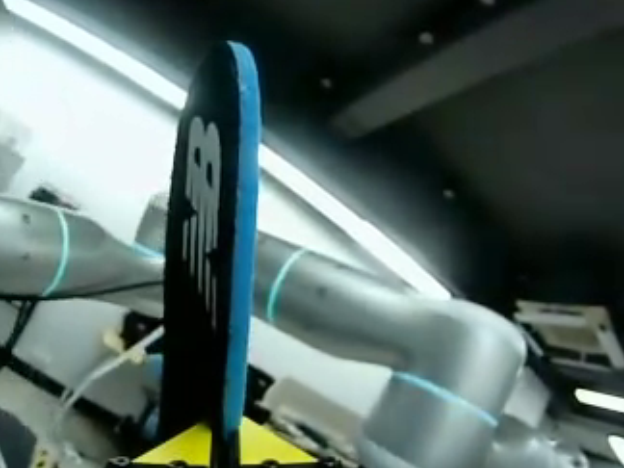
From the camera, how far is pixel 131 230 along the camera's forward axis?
2.873 meters

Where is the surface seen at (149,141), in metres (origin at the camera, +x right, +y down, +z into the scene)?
(-1.269, -0.762, 3.005)

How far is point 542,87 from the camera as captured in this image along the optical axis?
2.222m

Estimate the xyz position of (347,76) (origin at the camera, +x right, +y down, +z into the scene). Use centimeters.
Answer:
(31.4, -122.4, 300.5)

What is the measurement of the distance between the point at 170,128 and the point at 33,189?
3.962ft

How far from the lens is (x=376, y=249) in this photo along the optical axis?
362.0 cm

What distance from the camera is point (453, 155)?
10.598ft

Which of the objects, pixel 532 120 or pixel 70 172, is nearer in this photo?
pixel 532 120

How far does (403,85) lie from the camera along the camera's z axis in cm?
238.8

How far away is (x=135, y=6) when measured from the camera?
273.0 cm

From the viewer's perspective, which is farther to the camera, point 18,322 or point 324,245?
point 324,245

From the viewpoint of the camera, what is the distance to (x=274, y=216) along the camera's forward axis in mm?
3444

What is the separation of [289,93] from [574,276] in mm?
3290

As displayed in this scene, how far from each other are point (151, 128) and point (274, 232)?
52.93 inches

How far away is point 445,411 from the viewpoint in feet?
1.050

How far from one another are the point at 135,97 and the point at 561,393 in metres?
6.134

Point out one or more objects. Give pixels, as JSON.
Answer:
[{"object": "insole", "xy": [212, 237]}]

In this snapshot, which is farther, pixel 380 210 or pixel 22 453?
pixel 380 210
